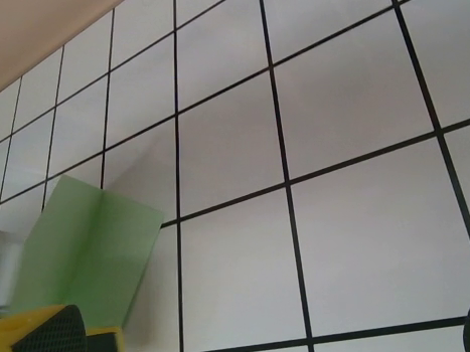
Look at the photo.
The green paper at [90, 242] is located 32.2 cm from the end effector's fingertips.
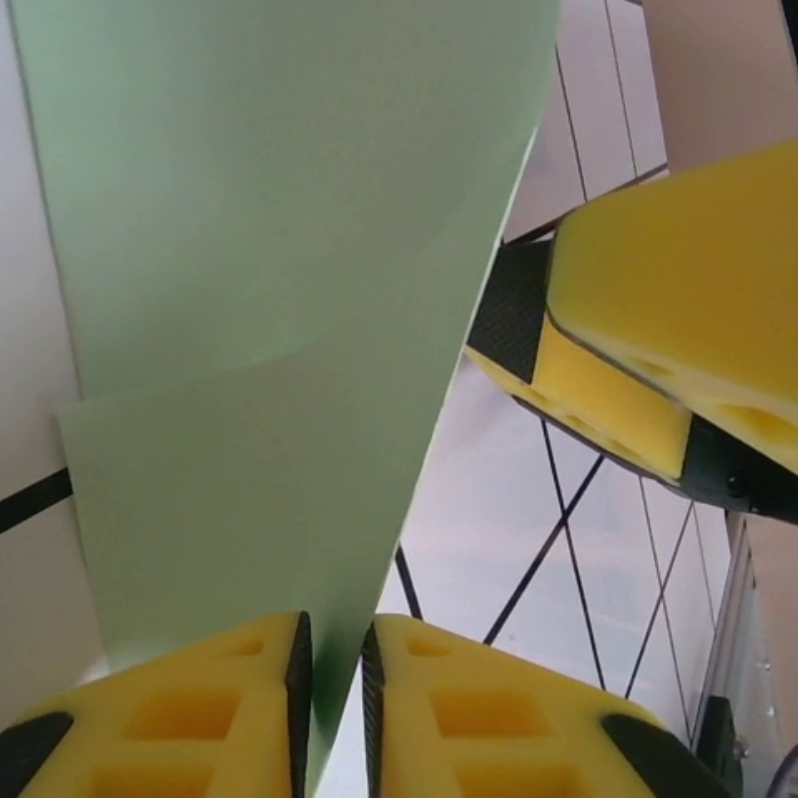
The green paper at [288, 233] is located 6.0 cm from the end effector's fingertips.
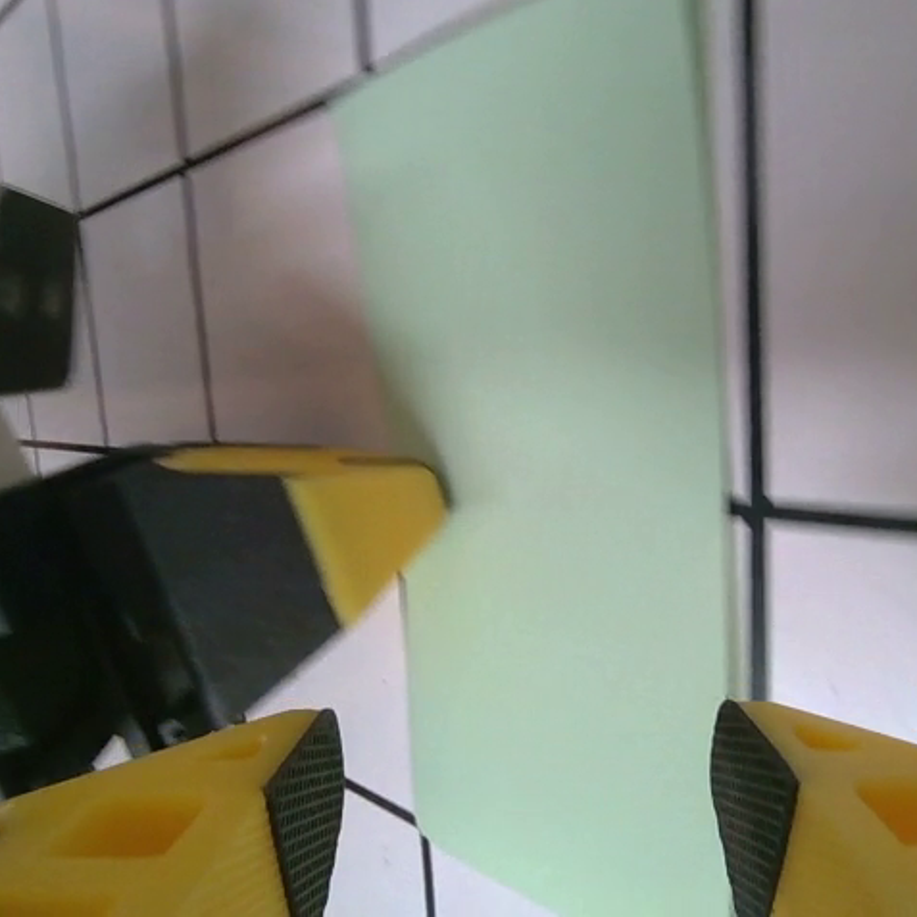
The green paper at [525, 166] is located 11.7 cm from the end effector's fingertips.
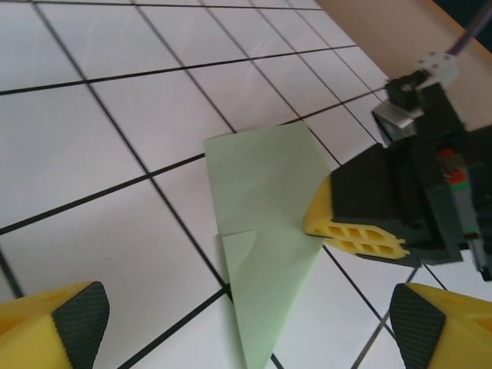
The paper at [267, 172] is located 19.8 cm from the end effector's fingertips.
